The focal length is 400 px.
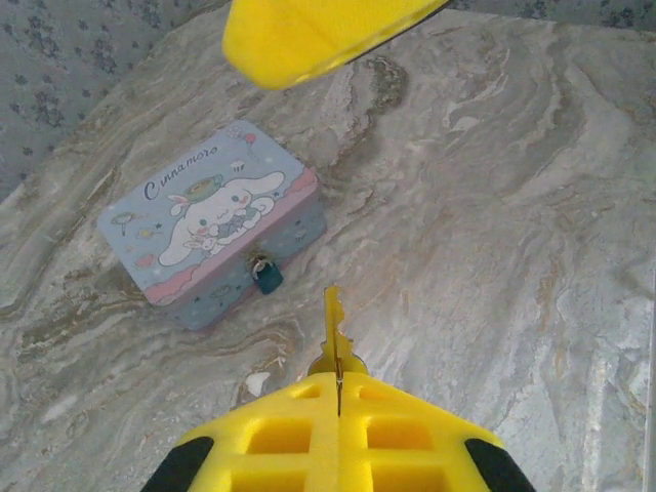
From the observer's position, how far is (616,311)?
0.339 m

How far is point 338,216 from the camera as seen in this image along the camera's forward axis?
1.389 ft

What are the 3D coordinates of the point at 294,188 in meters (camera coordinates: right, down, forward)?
(-0.034, -0.051, 0.354)

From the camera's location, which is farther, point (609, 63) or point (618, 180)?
point (609, 63)

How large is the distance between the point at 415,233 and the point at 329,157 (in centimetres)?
14.1

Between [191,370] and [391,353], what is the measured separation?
17.8 cm

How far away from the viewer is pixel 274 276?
0.376 metres

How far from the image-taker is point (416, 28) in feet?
1.893

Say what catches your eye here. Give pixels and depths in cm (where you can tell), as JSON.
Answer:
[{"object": "marbled bench", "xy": [492, 205], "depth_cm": 40.8}, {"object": "tiny teal padlock", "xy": [268, 275], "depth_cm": 37.0}, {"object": "small brass key", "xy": [330, 328]}, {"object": "pale blue picture-lid tin", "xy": [206, 205], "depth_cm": 35.6}]

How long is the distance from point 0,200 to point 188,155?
0.987 feet

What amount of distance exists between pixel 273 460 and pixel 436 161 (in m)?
0.425

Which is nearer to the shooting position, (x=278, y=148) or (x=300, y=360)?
(x=300, y=360)

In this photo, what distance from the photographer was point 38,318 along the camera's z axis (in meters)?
0.404

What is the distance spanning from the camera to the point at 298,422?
0.071 metres

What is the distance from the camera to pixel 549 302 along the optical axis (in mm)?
349

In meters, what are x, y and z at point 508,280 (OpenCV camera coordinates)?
(0.160, 0.031, 0.365)

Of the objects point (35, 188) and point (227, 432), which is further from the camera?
point (35, 188)

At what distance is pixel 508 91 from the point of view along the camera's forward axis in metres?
0.488
